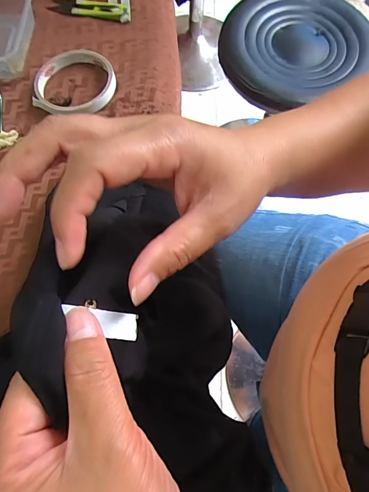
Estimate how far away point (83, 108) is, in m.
0.35
